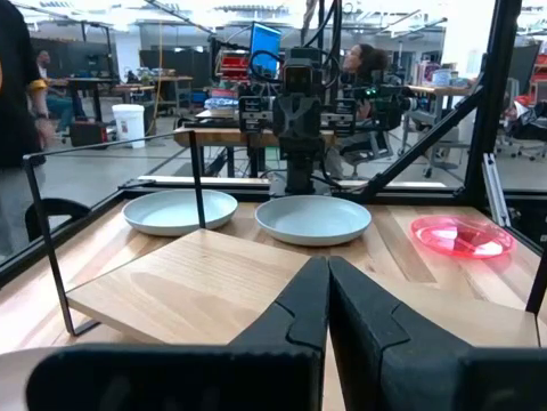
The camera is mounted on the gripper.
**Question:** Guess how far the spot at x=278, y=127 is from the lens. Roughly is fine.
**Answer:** I'd say 57 centimetres.

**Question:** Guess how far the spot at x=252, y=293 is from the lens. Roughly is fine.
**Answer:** I'd say 37 centimetres.

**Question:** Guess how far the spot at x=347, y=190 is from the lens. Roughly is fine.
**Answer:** I'd say 81 centimetres.

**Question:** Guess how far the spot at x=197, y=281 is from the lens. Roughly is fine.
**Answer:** I'd say 39 centimetres.

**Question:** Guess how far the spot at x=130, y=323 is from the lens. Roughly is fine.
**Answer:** I'd say 33 centimetres.

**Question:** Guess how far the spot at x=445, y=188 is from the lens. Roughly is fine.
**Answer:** I'd say 82 centimetres.

